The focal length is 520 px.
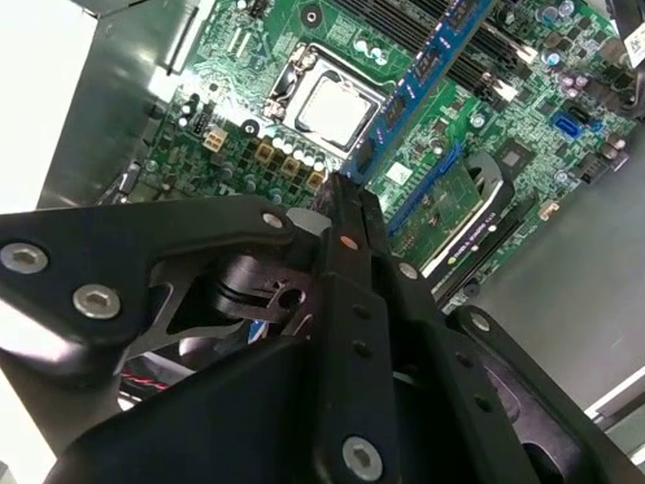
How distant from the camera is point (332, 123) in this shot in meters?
0.307

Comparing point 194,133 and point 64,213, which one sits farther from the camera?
point 194,133

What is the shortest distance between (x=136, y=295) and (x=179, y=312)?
0.101 feet

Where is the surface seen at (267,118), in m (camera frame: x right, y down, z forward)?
(-0.033, -0.074, 0.310)

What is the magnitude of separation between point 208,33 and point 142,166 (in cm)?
9.9

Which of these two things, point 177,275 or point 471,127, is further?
point 471,127

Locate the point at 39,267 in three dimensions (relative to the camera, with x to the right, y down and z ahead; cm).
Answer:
(-4.0, 0.4, 7.1)

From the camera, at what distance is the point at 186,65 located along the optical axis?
30.0cm

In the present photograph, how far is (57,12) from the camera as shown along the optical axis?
0.152m

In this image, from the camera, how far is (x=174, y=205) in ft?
0.332

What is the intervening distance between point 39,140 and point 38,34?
0.119 ft

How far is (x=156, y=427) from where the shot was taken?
6.2 cm

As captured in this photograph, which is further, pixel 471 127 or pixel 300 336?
pixel 471 127

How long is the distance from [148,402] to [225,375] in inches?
0.48

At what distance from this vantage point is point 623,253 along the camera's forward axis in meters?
0.272

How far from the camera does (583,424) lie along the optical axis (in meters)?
0.101

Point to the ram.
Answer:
(435, 60)

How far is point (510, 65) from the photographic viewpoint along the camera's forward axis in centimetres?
27.5
